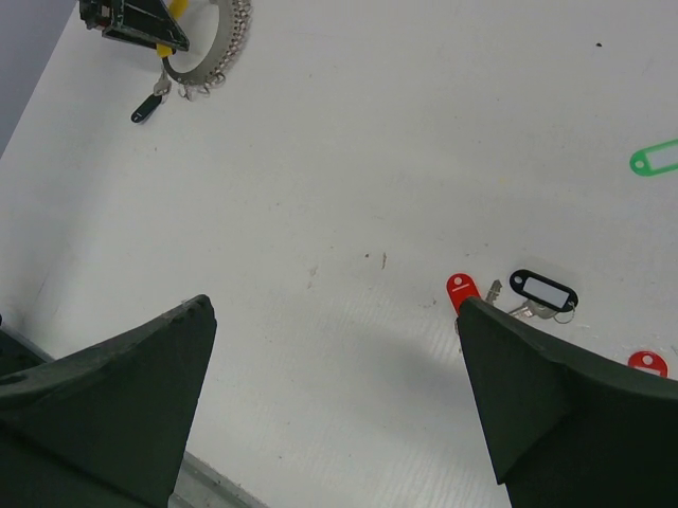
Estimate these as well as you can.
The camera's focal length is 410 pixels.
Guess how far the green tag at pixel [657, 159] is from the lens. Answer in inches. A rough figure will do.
12in from the camera.

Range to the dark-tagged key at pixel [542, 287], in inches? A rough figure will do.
I'd estimate 12in.

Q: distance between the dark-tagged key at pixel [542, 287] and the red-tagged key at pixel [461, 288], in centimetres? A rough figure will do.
I'd say 6cm.

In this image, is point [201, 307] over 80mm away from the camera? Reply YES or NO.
YES

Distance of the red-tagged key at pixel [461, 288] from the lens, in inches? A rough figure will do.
It's roughly 13in from the lens.

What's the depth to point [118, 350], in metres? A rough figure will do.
Roughly 0.09m from the viewpoint.

